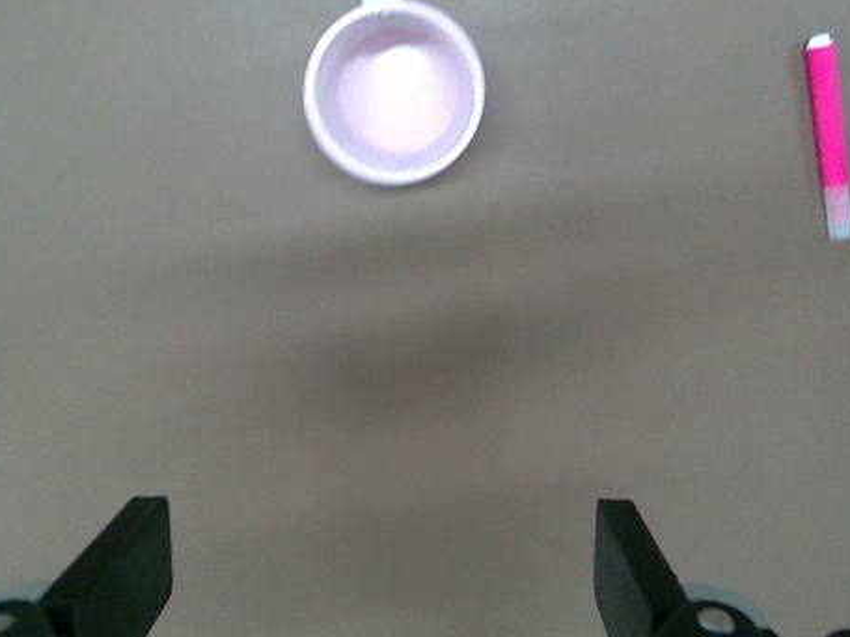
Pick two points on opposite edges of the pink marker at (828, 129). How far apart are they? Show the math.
Actual size: about 13.7 cm
Opposite edges: (818, 34), (841, 239)
Size in pixels = sqrt((841 - 818)^2 + (239 - 34)^2) = 206 px
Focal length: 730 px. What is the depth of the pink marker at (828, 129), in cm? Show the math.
Depth = focal length * actual size / size in pixels = 730 * 13.7 / 206 = 48.5 cm
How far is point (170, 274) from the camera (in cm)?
48.0
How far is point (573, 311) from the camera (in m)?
0.49
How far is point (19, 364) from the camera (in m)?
0.49
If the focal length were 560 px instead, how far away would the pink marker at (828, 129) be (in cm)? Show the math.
Depth = focal length * actual size / size in pixels = 560 * 13.7 / 206 = 37.2 cm
